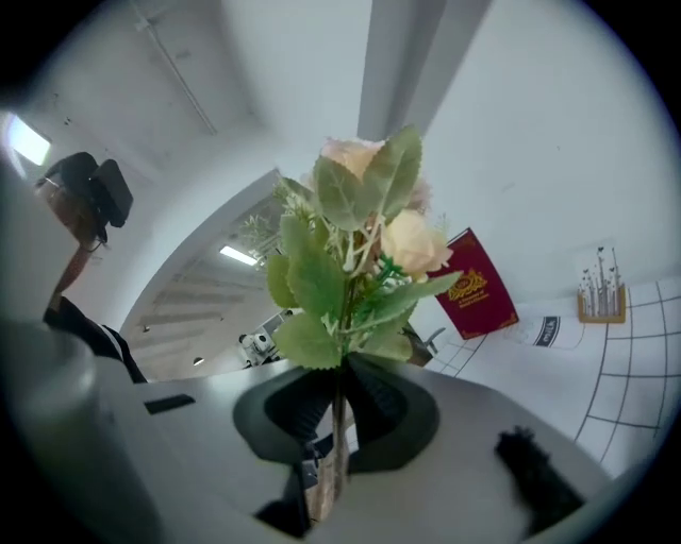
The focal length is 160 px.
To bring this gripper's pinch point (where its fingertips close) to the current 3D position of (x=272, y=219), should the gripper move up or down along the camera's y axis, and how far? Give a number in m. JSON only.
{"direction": "up", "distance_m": 1.064}

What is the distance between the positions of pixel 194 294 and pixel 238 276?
56.18 inches

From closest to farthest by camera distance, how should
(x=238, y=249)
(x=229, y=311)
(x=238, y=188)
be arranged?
(x=238, y=188)
(x=238, y=249)
(x=229, y=311)

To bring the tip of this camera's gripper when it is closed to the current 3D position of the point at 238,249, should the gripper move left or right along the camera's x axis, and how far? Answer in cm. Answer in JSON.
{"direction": "left", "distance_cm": 195.3}

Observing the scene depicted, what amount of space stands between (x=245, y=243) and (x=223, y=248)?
0.540 meters

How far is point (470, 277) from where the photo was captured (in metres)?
0.336

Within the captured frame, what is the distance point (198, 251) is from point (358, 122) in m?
1.580

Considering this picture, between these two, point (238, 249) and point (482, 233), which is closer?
point (482, 233)

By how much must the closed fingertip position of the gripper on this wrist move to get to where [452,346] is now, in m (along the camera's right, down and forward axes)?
(0.346, 0.180, 0.309)

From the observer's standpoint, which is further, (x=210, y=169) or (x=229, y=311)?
(x=229, y=311)

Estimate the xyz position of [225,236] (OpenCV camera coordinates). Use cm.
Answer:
(-198.8, -60.0, 230.3)

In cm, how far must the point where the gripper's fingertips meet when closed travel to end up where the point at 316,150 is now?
97.7

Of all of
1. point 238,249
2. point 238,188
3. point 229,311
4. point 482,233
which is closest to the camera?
point 482,233

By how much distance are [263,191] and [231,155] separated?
486 millimetres

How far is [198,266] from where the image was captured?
2.716 m

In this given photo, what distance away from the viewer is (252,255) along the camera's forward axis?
295.9 centimetres

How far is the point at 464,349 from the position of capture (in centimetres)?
37.1

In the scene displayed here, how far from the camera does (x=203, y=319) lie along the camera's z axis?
437.4 centimetres

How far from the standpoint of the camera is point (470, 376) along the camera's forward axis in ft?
0.914

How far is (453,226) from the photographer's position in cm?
55.5

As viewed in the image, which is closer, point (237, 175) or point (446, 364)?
point (446, 364)

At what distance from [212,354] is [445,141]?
25.259 feet

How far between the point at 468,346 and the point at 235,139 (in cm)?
210.3

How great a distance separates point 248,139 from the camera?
3.508 ft

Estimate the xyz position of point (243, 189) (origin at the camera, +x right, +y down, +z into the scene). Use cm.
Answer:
(-75.1, -61.8, 100.8)

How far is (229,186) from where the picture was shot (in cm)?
100.8

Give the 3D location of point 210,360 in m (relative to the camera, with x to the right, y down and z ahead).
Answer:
(-5.086, 3.389, 4.599)
